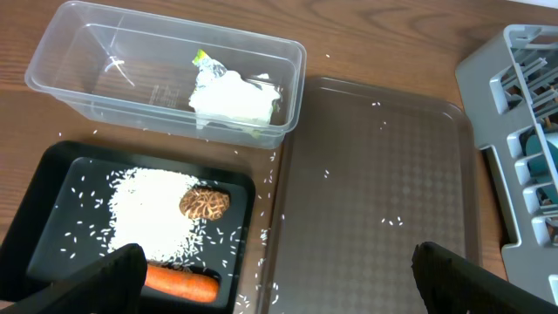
From the lens, the carrot @ x=194, y=287 is about 33.1 cm away.
Depth aside, aligning with the black tray @ x=36, y=265 needs a move of 29.8 cm left and 19.7 cm down.
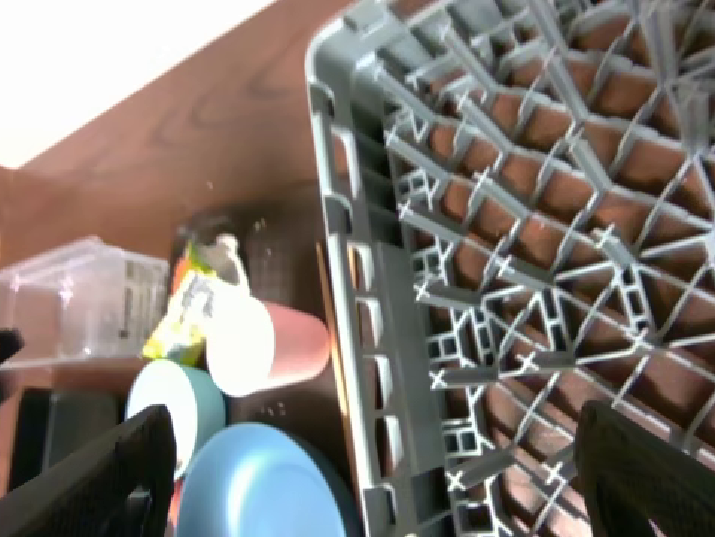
From the lens, the pink cup @ x=268, y=340 is about 36.5 cm away.
Depth aside, aligning with the grey rack @ x=437, y=75 needs a move of 4.7 cm right and 4.9 cm up.
